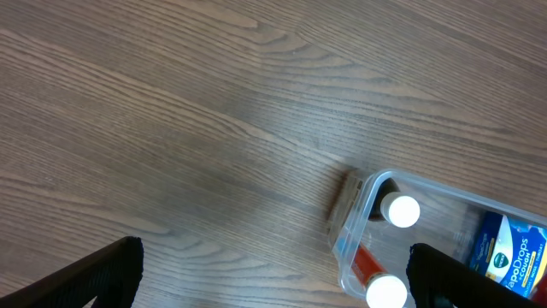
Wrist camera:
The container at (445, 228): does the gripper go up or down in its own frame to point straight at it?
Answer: It's down.
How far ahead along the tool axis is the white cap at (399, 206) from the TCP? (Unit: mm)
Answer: About 133 mm along the axis.
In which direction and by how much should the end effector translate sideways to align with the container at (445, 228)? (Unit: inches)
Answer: 9 in to the right, more or less.
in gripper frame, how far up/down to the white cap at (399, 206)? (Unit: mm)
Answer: Move 80 mm down.
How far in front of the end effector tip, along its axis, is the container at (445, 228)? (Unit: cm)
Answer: 23 cm forward.
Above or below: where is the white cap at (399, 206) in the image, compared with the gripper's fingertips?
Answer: The white cap at (399, 206) appears above the gripper's fingertips in the image.
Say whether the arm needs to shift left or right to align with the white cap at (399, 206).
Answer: Right for the white cap at (399, 206).
